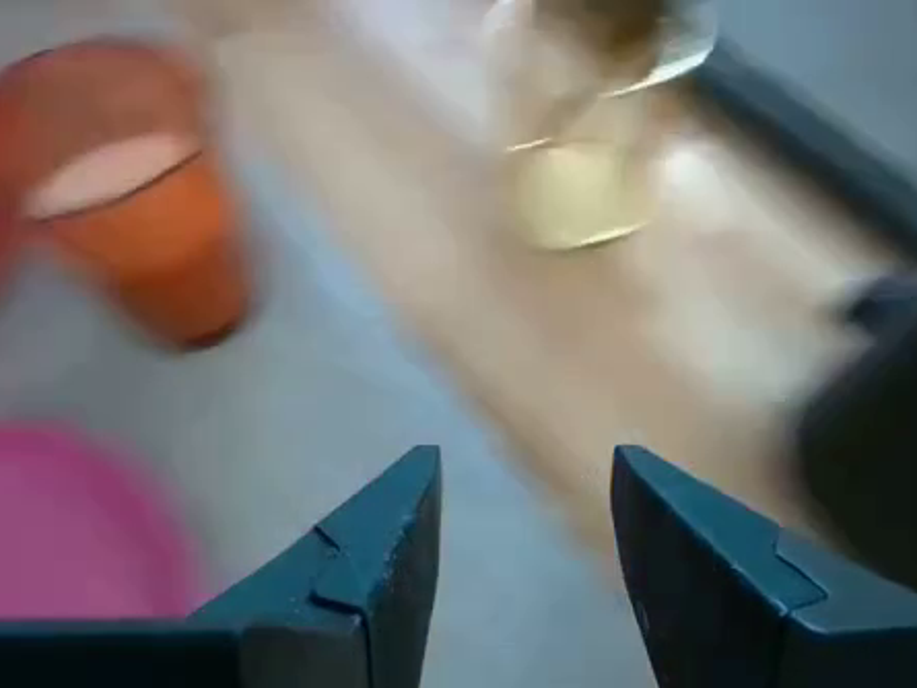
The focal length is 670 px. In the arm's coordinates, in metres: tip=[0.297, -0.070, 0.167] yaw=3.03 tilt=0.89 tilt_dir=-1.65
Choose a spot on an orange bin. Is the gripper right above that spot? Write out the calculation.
Orange bin: pixel (99, 151)
Where the gripper would land: (523, 640)
Offset right in the picture: about -0.168 m
Offset up in the picture: about 0.173 m
Picture right, in the arm's axes = (cos(yaw), sin(yaw)) = (cos(3.03), sin(3.03)) = (-0.994, 0.111)
Picture up, in the arm's axes = (-sin(yaw), cos(yaw)) = (-0.111, -0.994)
Move = offset right * picture right + offset up * picture up = -0.168 * (-0.994, 0.111) + 0.173 * (-0.111, -0.994) = (0.148, -0.191) m
Target = tip + move = (0.297, -0.070) + (0.148, -0.191) = (0.445, -0.261) m
Length of the move = sqrt(0.148^2 + (-0.191)^2) = 0.242 m
Lined up (within 0.02 m)? 0.242 >= 0.02, so no
